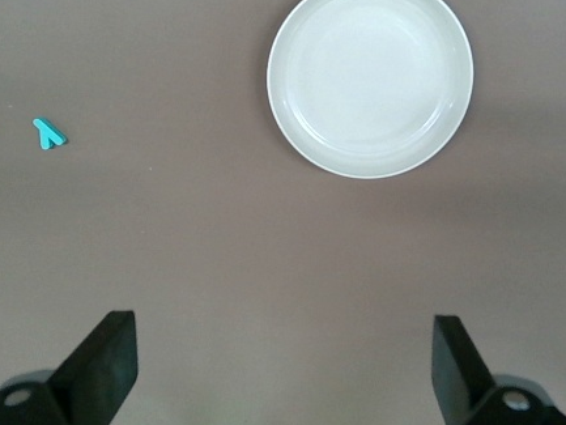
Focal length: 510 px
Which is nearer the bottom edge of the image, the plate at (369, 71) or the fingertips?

The fingertips.

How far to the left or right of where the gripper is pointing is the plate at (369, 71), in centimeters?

Right 6.0 centimeters.

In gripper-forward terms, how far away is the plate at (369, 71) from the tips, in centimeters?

Approx. 34.9 centimeters.

